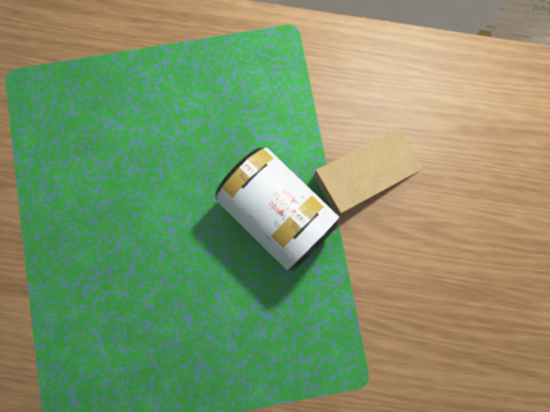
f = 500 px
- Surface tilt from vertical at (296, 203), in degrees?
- 70 degrees
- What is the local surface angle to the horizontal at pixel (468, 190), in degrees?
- 0 degrees
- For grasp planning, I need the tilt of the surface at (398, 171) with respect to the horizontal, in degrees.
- 16 degrees
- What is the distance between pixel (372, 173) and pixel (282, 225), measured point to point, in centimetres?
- 13 cm
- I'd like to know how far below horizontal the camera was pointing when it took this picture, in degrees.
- 81 degrees
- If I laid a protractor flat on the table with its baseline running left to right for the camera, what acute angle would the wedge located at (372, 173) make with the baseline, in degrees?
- 29 degrees
